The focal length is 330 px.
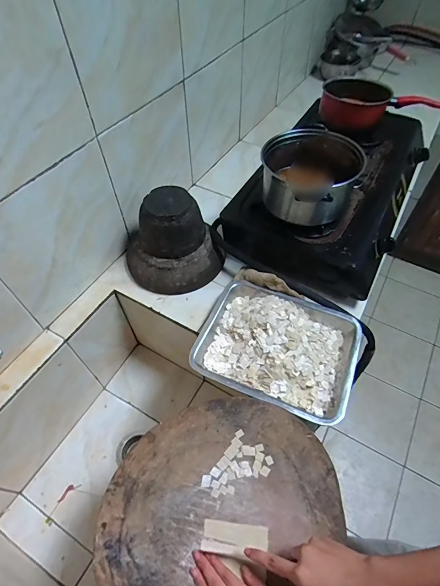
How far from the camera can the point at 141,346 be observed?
99.4 cm

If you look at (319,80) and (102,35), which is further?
(319,80)

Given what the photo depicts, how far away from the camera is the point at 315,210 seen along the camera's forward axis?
68.5 centimetres

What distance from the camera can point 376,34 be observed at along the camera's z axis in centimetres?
132.4

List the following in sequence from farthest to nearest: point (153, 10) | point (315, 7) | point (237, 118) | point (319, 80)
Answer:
point (319, 80)
point (315, 7)
point (237, 118)
point (153, 10)

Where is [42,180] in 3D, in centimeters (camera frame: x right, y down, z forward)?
(-30.8, -19.4, 57.7)

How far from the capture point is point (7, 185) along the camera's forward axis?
53.2cm

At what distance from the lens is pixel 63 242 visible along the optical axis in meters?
0.678

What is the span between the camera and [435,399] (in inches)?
53.39

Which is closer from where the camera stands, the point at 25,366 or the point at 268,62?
the point at 25,366

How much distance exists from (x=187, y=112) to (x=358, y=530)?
1.421m

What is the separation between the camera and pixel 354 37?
132.2cm

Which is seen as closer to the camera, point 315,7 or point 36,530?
point 36,530

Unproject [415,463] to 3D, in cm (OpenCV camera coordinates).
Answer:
(72.8, 63.5, 123.9)

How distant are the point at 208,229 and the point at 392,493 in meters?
1.145

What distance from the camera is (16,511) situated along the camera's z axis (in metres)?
0.766

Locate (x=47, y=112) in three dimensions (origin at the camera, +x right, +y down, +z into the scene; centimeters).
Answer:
(-27.4, -28.8, 53.0)

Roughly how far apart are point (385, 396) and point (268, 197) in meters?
1.091

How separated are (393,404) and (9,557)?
1334 mm

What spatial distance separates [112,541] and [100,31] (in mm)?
799

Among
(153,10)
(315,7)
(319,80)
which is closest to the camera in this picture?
(153,10)

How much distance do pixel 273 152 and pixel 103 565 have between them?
2.472ft

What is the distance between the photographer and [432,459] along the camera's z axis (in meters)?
1.245
